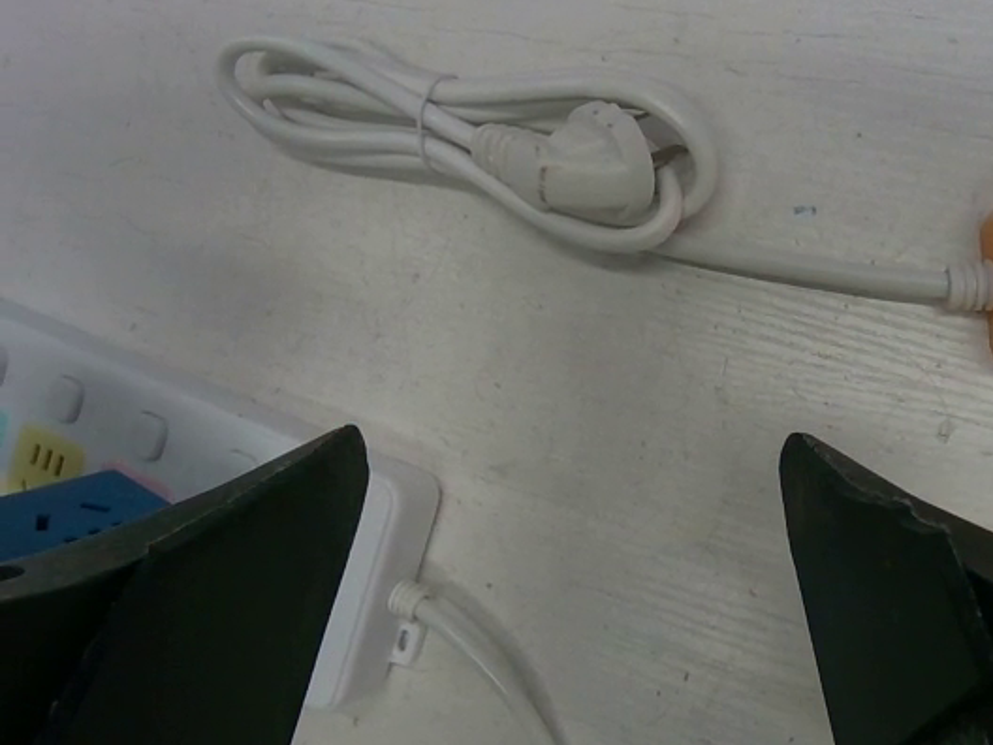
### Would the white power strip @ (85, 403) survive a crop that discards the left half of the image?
no

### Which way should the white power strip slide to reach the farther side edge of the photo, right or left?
right

